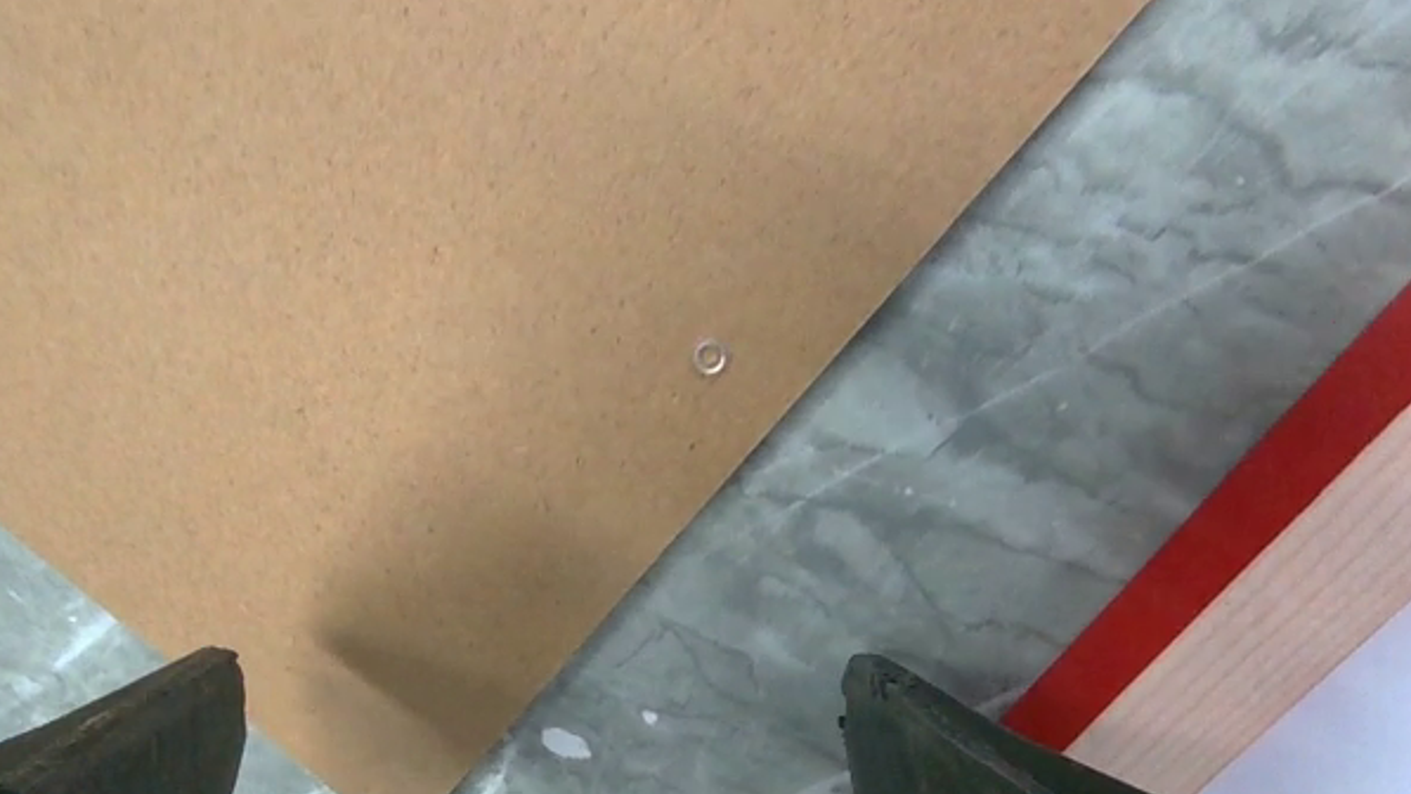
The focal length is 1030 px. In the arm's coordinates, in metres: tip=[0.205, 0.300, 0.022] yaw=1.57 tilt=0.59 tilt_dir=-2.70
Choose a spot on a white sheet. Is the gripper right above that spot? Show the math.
White sheet: at (1398, 776)
Where the gripper would land: (566, 636)
Offset right in the image ≈ 0.117 m
Offset up in the image ≈ -0.009 m
Image right, in the arm's axes = (cos(yaw), sin(yaw)) = (cos(1.57), sin(1.57)) = (0.001, 1.000)
Image up, in the arm's axes = (-sin(yaw), cos(yaw)) = (-1.000, 0.001)
Move = offset right × image right + offset up × image up = 0.117 × (0.001, 1.000) + (-0.009) × (-1.000, 0.001) = (0.009, 0.117) m
Goal = tip + move = (0.205, 0.300) + (0.009, 0.117) = (0.214, 0.417) m
Distance to move = √(0.009² + 0.117²) = 0.117 m
Lined up (within 0.02 m)? 0.117 ≥ 0.02, so no
